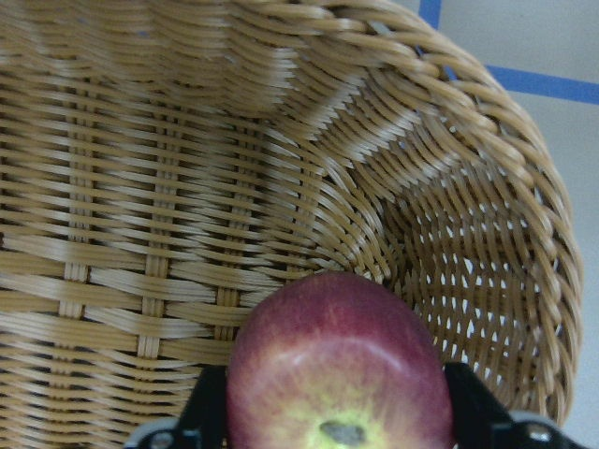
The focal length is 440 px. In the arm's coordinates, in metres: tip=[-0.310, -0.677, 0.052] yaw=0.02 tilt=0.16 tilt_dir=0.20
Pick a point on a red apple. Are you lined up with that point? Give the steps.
Red apple: pixel (336, 355)
Spot straight below the gripper: (333, 381)
Error right in the image ≈ -0.006 m
Error up in the image ≈ 0.022 m
Image right, in the arm's axes = (cos(yaw), sin(yaw)) = (cos(0.02), sin(0.02)) = (1.000, 0.020)
Image up, in the arm's axes = (-sin(yaw), cos(yaw)) = (-0.020, 1.000)
Move = error right * image right + error up * image up = -0.006 * (1.000, 0.020) + 0.022 * (-0.020, 1.000) = (-0.006, 0.022) m
Target = tip + move = (-0.310, -0.677) + (-0.006, 0.022) = (-0.316, -0.655) m
Length of the move = sqrt((-0.006)^2 + 0.022^2) = 0.023 m
Lined up (within 0.02 m)? 0.023 >= 0.02, so no
